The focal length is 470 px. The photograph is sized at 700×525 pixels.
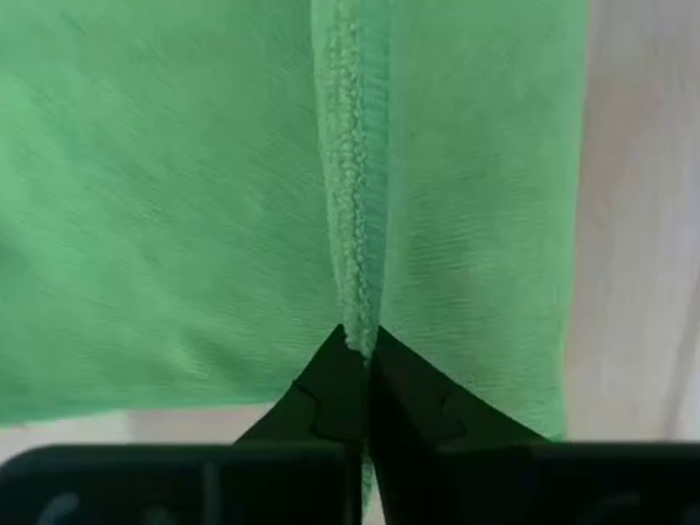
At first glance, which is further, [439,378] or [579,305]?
[579,305]

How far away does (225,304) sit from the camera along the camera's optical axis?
14.6cm

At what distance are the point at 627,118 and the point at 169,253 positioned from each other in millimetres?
140

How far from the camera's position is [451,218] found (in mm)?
144

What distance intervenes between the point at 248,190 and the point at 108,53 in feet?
0.17

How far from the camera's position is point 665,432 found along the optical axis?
17.2cm

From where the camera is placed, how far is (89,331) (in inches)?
5.62

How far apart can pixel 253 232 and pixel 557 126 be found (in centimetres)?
9.4

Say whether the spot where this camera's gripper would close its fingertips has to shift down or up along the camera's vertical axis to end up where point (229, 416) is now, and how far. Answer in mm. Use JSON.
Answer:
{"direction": "down", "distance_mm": 32}

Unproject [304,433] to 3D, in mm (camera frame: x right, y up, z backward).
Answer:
(-6, -22, -60)

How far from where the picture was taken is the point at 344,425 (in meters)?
0.06

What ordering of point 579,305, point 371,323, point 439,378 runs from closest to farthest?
point 439,378 < point 371,323 < point 579,305

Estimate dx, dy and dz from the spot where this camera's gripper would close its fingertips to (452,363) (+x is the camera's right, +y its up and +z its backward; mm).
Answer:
(31, -13, -48)

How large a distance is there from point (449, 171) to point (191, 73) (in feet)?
0.26

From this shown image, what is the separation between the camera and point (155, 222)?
0.14 meters

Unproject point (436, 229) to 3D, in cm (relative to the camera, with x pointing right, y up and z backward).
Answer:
(2.6, 1.0, -14.5)

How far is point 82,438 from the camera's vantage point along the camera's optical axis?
156 millimetres

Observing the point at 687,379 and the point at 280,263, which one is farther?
the point at 687,379

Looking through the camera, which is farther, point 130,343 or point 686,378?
point 686,378

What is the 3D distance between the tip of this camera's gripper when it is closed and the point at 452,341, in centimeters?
5.5

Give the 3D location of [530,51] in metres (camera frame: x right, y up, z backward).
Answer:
(0.049, 0.058, -0.134)

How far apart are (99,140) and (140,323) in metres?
0.06

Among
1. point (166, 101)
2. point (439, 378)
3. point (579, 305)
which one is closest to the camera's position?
point (439, 378)

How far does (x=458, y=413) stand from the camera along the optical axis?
66mm

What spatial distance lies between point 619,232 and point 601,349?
3.9 centimetres

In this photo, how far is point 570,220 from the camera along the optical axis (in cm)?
14.8

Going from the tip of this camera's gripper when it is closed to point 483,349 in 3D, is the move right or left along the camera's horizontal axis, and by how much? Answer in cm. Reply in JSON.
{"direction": "right", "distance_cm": 4.1}
